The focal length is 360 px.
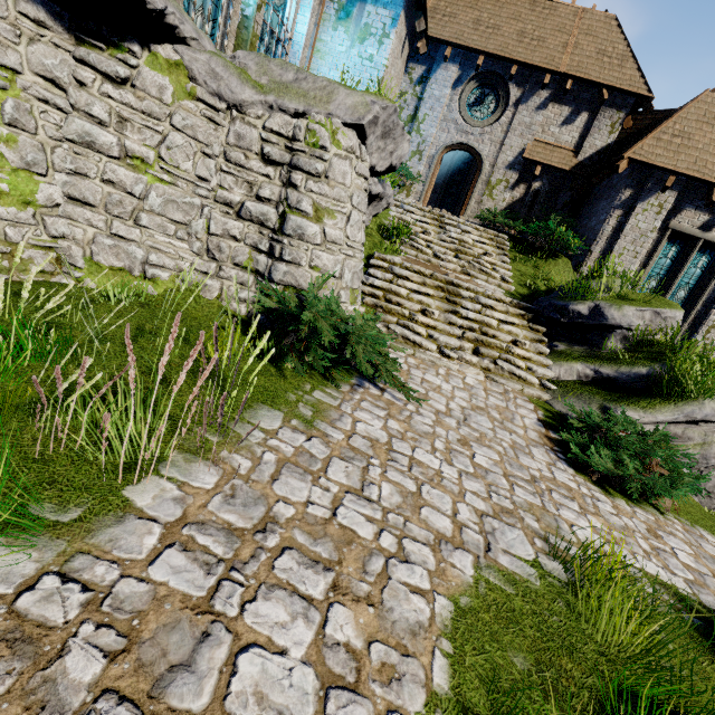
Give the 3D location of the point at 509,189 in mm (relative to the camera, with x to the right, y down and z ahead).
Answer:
(6468, -7132, 15164)

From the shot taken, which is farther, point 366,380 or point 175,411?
point 366,380

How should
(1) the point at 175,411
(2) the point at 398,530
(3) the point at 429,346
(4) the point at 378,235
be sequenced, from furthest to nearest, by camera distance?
1. (4) the point at 378,235
2. (3) the point at 429,346
3. (1) the point at 175,411
4. (2) the point at 398,530

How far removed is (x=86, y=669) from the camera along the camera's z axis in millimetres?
1515

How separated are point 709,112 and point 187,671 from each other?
18850mm

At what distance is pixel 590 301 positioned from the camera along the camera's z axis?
871 centimetres

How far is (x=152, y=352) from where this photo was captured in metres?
4.17

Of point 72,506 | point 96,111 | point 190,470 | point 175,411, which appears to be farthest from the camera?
point 96,111

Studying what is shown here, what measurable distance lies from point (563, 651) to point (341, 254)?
540 centimetres

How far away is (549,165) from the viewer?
14406 millimetres

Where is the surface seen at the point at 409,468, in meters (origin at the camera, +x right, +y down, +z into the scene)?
(0.57, 1.22, 3.93)

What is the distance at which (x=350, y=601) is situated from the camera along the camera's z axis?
2.26 metres

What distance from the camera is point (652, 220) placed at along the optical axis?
1193cm

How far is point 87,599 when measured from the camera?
1747 mm

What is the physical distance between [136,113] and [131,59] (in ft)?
2.09

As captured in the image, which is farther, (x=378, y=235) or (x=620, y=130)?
(x=620, y=130)

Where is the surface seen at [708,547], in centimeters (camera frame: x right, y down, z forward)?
(504, 273, 513)

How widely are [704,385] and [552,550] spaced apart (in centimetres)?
542

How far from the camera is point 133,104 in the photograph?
5121 mm

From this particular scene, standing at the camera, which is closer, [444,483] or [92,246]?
[444,483]

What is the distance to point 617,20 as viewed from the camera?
14.3 metres

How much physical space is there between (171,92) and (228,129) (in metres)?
0.85

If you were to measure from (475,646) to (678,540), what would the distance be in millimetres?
4538
